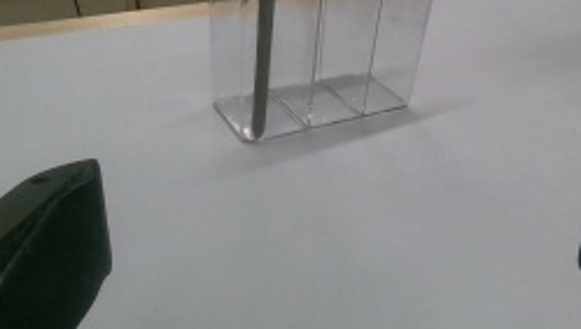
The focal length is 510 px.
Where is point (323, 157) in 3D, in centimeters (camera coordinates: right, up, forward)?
(1.9, 0.4, 29.5)

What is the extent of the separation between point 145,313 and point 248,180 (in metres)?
0.094

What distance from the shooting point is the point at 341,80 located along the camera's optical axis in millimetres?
303

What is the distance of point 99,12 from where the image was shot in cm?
145.4

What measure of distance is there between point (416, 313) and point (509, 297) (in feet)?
0.145

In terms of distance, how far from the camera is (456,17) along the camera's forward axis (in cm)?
50.4

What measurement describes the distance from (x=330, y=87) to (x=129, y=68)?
6.27 inches

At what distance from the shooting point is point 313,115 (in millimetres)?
309

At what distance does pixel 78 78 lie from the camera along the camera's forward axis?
354mm

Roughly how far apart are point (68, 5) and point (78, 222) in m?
1.506

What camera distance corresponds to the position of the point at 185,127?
312 millimetres

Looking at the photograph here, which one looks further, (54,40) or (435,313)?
(54,40)

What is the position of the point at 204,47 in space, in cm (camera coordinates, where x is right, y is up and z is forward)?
(-7.0, 9.5, 40.8)

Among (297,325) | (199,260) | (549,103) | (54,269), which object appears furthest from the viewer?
(549,103)

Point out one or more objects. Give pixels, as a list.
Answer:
- clear three-part organiser [320,33]

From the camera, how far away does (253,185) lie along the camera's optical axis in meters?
0.270

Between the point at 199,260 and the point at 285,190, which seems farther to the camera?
the point at 285,190

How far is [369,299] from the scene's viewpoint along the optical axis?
0.214m
